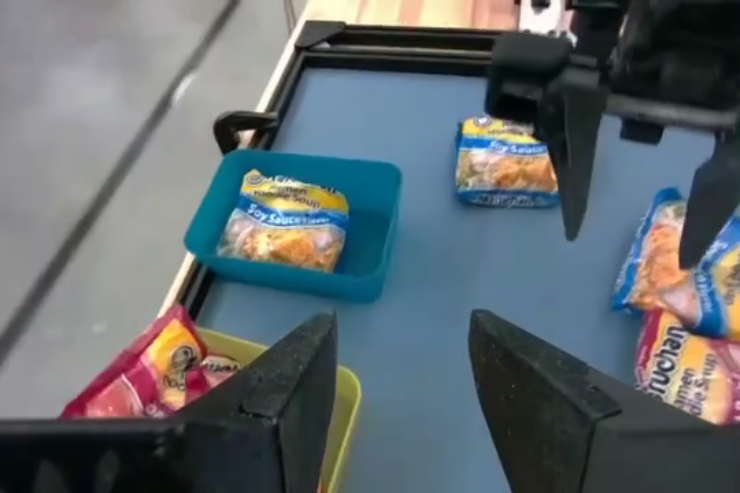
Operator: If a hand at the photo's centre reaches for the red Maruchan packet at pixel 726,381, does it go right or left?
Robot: Right
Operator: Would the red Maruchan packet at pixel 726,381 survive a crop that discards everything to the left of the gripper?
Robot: Yes
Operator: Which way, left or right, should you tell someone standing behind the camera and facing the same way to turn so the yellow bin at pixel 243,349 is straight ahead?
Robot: Left
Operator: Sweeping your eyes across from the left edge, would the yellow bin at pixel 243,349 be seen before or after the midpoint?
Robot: Before
